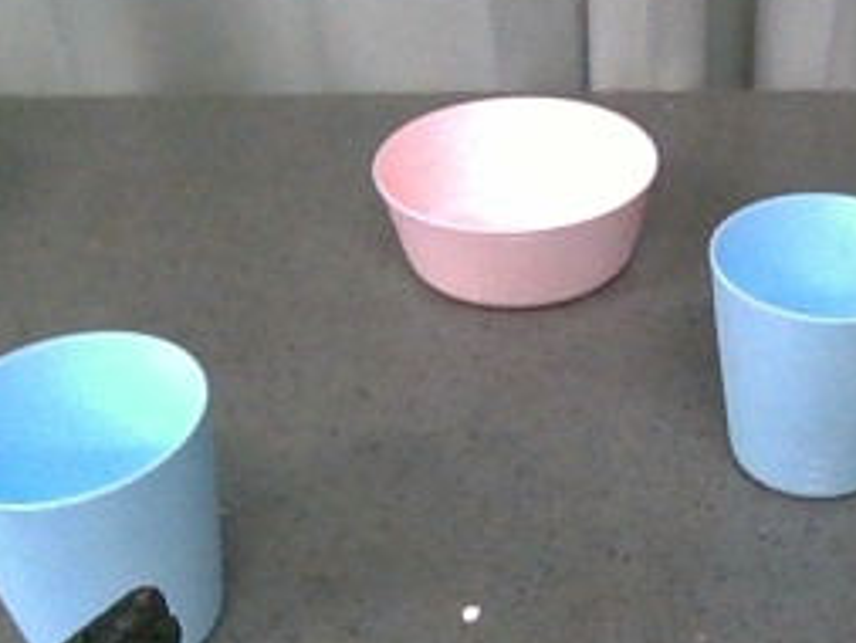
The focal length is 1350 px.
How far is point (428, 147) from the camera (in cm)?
60.4
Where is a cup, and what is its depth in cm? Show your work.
Position in the image: (827, 282)
Endpoints: (830, 194), (830, 495)
Size in the image = 495 - 194 = 301 px
Actual size: about 10.4 cm
Distance = focal length * actual size / size in the image = 1350 * 10.4 / 301 = 46.6 cm
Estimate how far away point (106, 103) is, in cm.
73.9
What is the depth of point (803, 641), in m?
0.41
